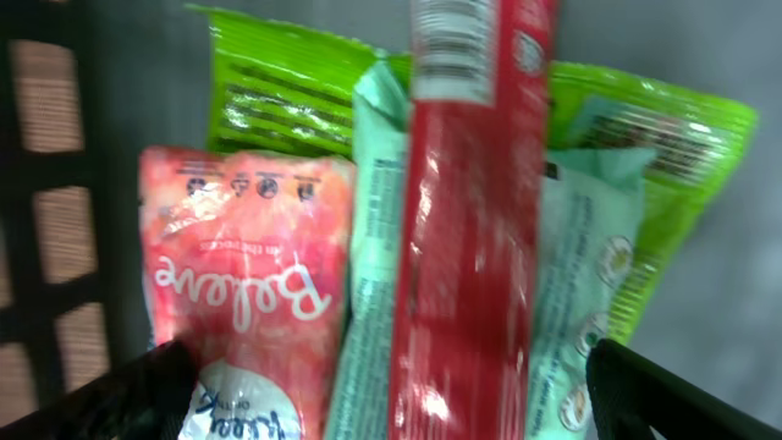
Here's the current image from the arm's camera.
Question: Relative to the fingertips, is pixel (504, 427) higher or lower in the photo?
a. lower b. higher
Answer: a

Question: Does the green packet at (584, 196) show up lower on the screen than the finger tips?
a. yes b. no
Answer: b

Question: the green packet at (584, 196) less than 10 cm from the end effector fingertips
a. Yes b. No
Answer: a

